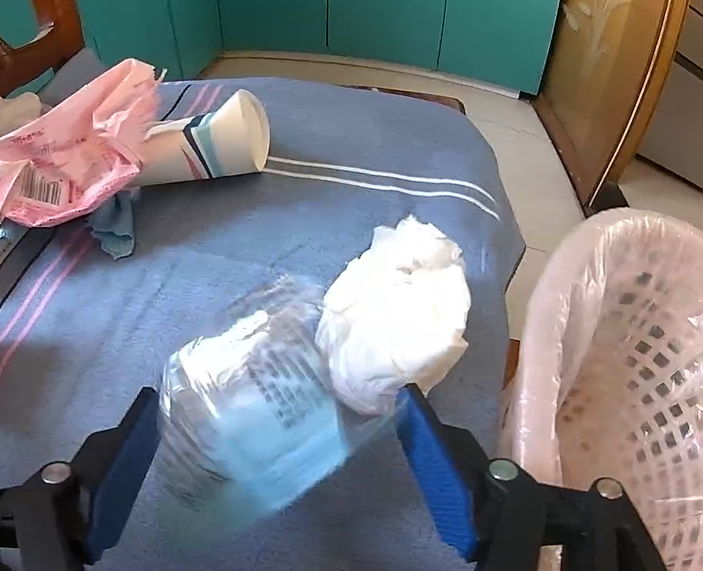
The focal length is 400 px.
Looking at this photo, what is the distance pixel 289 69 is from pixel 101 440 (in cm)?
150.9

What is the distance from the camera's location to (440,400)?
0.151 metres

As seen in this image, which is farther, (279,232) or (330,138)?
(330,138)

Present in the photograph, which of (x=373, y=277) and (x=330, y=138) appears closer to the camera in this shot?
(x=373, y=277)

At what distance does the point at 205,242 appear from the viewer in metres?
0.201

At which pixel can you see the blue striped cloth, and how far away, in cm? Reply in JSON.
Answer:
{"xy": [352, 207], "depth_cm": 22.2}

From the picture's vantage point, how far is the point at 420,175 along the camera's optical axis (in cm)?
24.2

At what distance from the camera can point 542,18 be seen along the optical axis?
1.084m

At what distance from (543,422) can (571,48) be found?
1.446 metres

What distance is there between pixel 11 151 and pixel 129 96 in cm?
7.3

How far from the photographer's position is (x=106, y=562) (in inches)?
3.82

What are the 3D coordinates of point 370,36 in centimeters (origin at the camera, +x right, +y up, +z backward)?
(10.8, 91.7, -127.2)

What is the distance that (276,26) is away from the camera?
49.80 inches

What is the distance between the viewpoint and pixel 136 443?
8.2cm

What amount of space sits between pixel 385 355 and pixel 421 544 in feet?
0.240

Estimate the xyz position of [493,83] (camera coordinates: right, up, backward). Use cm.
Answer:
(58.7, 77.5, -135.1)

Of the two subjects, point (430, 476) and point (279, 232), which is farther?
point (279, 232)

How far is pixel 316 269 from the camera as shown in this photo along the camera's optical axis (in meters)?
0.192
